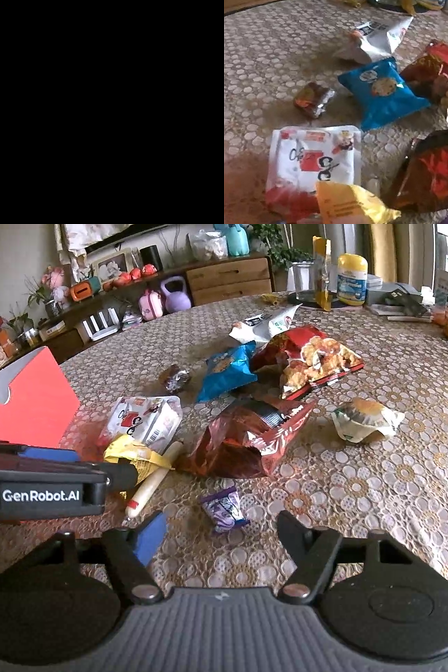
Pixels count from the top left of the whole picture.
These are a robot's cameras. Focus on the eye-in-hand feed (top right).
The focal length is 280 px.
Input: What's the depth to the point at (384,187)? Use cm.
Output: 22.0
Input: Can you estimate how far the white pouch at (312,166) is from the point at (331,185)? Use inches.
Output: 1.4
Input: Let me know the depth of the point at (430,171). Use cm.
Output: 19.7
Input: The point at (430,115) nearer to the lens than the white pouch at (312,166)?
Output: no
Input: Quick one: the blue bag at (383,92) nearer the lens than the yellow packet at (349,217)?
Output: no
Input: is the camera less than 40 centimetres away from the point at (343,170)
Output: yes
